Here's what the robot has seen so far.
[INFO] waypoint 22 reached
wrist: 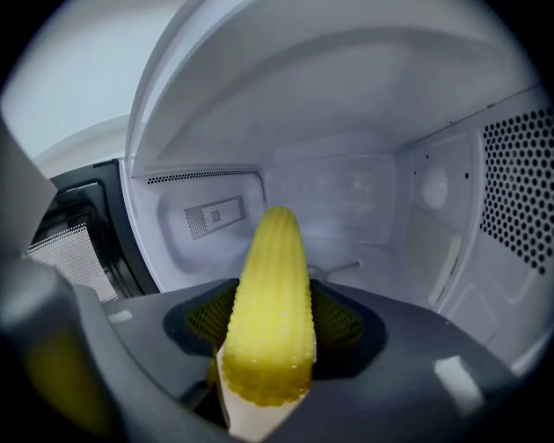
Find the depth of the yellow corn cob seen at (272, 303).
7.0 cm.
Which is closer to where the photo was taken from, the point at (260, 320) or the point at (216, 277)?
The point at (260, 320).
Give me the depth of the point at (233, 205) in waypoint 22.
28.9 cm.
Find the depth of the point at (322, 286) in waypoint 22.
7.6 cm.
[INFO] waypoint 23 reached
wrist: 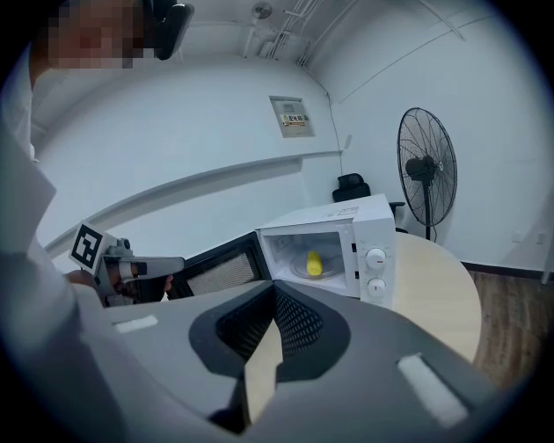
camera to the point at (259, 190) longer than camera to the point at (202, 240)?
Yes.
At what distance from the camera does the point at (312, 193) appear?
143.9 cm.
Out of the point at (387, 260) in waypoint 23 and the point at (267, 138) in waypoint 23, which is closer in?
The point at (387, 260) in waypoint 23.
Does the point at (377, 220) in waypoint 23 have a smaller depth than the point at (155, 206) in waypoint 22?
No.
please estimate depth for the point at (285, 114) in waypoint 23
124.3 cm.
